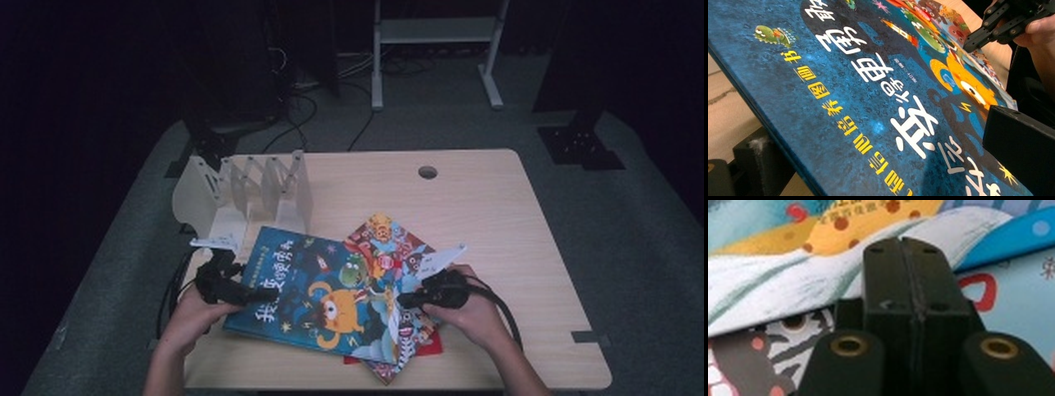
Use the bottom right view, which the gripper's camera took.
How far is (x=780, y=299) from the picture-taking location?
3.86 inches

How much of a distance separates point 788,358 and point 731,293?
2.1 centimetres

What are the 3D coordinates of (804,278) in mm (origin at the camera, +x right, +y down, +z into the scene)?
(-17, -4, 99)

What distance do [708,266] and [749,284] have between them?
0.011m

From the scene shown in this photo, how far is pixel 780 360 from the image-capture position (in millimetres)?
107

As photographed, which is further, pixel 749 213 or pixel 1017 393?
pixel 749 213

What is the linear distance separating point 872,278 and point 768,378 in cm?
4.5

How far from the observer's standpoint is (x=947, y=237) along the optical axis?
0.334 ft

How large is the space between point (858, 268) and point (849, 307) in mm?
20

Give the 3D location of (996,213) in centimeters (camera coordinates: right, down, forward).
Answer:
(2.6, -2.0, 10.2)

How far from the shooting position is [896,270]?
8.1 cm

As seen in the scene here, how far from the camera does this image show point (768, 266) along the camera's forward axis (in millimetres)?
99

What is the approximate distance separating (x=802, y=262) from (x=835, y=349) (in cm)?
4.1

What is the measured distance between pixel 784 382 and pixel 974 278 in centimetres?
5.2

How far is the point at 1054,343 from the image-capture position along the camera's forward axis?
11.0 cm

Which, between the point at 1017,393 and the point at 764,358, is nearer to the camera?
the point at 1017,393

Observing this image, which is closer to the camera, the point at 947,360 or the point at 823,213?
the point at 947,360

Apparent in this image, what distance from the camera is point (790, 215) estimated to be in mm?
102

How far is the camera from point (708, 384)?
0.108m

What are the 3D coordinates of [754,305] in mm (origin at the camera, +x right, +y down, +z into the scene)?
(-28, 1, 98)

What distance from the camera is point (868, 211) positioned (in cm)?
10.2
